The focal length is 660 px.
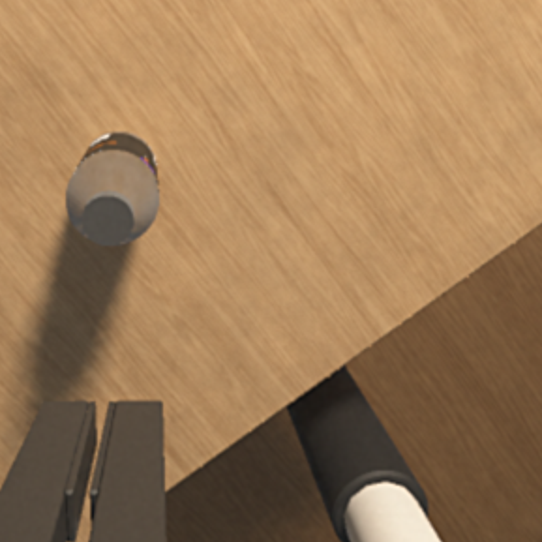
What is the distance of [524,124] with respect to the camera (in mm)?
580

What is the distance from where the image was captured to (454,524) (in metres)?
1.73

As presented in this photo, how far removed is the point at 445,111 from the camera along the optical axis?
1.851 ft

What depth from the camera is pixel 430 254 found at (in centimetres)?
60.4

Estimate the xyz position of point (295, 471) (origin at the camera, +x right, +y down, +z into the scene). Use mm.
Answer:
(48, 449, 1606)

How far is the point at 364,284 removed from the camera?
602mm

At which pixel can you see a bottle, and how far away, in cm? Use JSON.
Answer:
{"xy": [115, 182], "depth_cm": 38.9}

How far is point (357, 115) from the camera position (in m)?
0.55

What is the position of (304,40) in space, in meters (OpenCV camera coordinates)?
(0.028, -0.186, 0.523)

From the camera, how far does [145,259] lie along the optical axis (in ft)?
1.83

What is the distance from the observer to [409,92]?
0.55 meters
